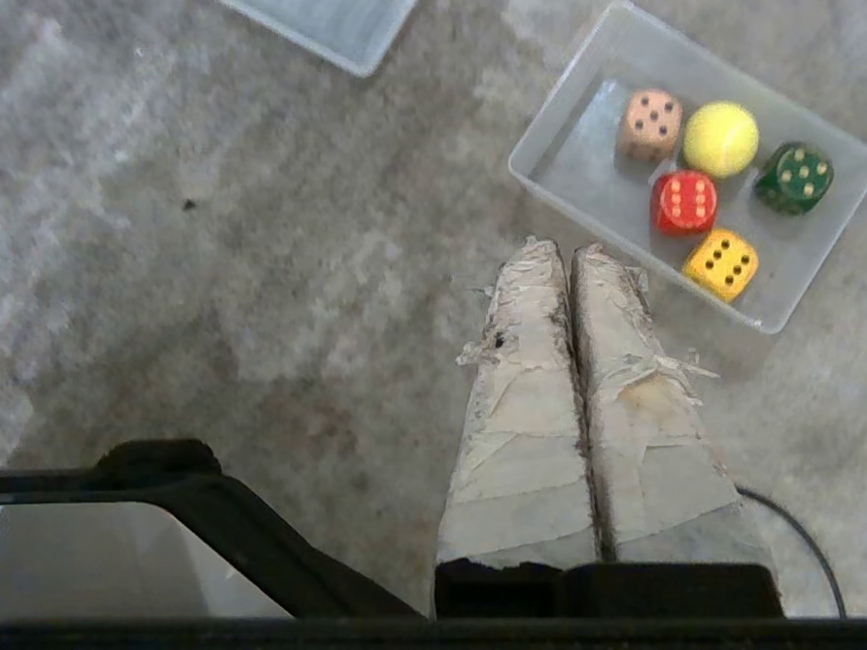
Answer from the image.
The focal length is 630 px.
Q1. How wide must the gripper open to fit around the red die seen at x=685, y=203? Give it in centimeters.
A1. approximately 5.5 cm

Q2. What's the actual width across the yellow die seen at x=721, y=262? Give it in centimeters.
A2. approximately 5.3 cm

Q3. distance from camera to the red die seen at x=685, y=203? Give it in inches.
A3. approximately 20.8 in

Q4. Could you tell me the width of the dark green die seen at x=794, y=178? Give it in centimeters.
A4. approximately 5.5 cm

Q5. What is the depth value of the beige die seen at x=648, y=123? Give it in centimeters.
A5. approximately 53.5 cm

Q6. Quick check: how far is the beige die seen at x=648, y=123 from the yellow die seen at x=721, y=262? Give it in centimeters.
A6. approximately 13.4 cm

